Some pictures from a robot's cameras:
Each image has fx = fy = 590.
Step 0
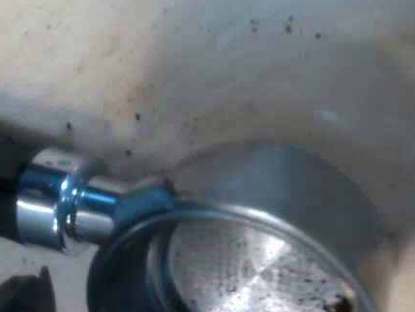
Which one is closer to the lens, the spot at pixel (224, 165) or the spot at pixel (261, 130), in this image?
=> spot at pixel (224, 165)
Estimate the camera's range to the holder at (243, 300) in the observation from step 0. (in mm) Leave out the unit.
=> 130
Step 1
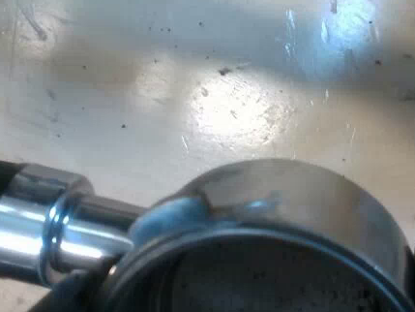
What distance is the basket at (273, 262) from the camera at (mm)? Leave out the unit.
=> 117
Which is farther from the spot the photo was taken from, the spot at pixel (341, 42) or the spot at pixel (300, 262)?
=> spot at pixel (341, 42)
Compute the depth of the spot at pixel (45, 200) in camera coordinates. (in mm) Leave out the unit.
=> 124
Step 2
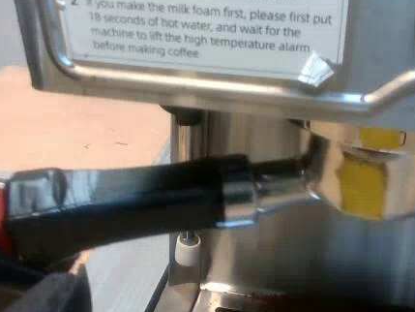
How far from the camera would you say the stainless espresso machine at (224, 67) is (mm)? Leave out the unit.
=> 154
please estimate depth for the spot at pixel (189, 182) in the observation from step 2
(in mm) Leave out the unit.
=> 208
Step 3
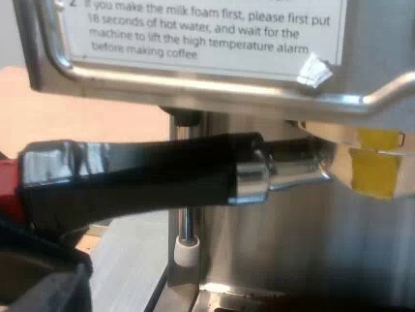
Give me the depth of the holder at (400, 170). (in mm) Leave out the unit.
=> 193
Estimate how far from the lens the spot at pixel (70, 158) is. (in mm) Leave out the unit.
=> 205
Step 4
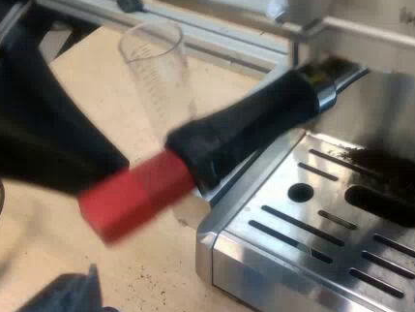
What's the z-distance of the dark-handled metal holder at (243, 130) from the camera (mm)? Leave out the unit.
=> 273
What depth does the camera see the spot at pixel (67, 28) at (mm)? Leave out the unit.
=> 777
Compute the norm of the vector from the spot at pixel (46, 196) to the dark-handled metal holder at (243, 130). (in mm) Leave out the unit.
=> 321
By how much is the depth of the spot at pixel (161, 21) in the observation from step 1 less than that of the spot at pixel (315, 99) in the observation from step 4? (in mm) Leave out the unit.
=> 48
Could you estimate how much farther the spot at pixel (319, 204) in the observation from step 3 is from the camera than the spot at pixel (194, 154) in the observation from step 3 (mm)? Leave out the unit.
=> 84
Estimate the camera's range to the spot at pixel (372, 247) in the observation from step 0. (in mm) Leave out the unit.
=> 112
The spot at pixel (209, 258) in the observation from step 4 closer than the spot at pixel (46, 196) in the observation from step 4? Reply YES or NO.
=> YES.
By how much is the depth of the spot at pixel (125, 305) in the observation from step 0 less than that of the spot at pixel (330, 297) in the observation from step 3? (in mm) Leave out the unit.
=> 198
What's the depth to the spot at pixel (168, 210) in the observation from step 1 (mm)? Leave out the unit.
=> 102
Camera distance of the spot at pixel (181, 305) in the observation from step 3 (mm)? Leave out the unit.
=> 332
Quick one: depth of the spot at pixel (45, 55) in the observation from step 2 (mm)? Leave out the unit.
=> 166
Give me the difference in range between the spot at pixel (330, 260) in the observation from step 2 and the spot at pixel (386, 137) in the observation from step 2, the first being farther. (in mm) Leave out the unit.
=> 142
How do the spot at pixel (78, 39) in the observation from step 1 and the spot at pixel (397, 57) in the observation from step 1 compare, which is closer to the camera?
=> spot at pixel (397, 57) in the observation from step 1
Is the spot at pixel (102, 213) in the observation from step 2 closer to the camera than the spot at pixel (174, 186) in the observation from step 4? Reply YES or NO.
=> YES.
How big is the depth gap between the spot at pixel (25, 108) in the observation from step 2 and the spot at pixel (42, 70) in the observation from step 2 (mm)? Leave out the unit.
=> 482
